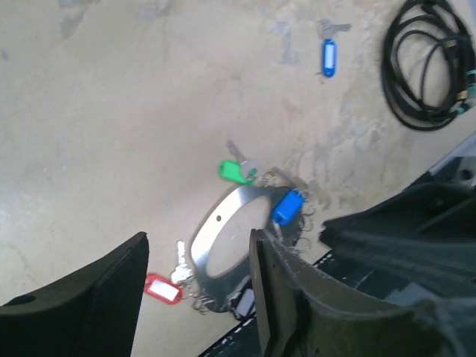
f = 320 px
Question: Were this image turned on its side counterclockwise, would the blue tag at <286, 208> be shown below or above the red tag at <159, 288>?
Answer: Above

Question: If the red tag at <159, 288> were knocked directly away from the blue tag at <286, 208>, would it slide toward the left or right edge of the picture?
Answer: Left

